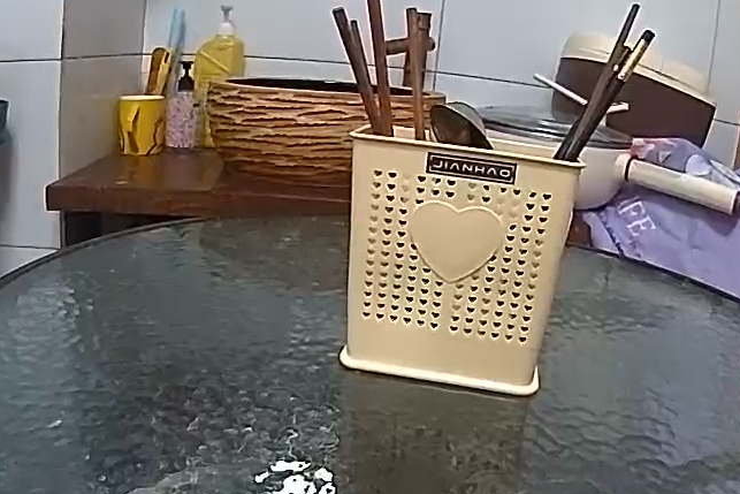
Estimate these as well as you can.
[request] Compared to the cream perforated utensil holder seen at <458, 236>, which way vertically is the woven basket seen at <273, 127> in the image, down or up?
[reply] Up
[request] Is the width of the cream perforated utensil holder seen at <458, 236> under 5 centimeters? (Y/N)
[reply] N
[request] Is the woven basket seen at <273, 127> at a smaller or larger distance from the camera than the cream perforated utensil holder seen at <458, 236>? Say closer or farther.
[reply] Farther
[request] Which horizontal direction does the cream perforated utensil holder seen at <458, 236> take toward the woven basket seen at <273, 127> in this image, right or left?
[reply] Left
